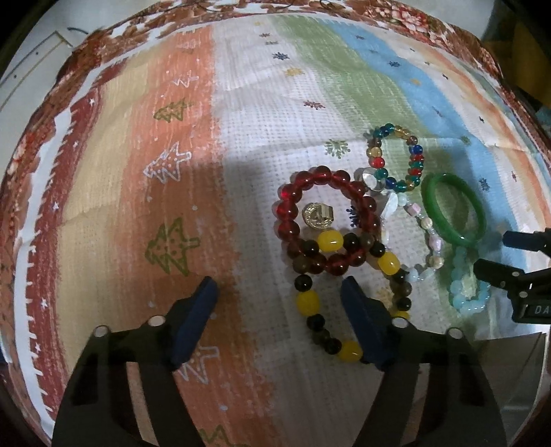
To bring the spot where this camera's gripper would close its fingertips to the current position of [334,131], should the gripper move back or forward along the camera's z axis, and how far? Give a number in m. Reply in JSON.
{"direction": "forward", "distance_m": 0.031}

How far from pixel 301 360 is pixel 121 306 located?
12.1 centimetres

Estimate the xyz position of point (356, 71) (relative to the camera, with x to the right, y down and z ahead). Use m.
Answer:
(0.101, -0.200, 0.205)

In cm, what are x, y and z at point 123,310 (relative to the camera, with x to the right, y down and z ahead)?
(-10.5, 5.7, 10.6)

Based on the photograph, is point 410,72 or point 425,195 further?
point 410,72

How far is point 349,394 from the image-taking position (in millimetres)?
93

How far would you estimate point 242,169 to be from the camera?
14.4cm

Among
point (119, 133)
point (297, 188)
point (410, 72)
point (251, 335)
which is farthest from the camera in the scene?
point (410, 72)

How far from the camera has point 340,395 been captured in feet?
0.305

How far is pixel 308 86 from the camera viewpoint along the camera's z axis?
184mm

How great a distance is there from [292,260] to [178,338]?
7.8cm

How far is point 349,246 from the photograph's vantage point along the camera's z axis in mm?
121

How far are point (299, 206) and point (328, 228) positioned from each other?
24mm

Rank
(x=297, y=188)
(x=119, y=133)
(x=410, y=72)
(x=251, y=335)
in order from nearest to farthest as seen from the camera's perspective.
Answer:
(x=251, y=335)
(x=297, y=188)
(x=119, y=133)
(x=410, y=72)

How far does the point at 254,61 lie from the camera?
202 millimetres

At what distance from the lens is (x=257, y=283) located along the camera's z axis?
0.118 meters

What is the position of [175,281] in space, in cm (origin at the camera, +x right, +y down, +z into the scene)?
(-6.3, 3.3, 11.5)

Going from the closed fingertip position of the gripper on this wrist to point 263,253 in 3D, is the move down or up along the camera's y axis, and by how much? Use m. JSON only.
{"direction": "up", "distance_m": 0.019}

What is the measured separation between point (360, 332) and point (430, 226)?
106 mm

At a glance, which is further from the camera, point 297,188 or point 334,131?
point 334,131

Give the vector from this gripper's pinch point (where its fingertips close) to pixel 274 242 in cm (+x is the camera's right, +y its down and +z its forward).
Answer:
(-0.2, -2.5, -0.4)

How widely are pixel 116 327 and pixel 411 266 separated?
20.9 centimetres

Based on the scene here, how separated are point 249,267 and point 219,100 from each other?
0.158 metres

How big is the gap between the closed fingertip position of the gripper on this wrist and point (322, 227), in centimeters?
4.4

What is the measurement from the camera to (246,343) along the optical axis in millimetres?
104

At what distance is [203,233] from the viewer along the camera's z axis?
0.127m

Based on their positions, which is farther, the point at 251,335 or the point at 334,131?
the point at 334,131
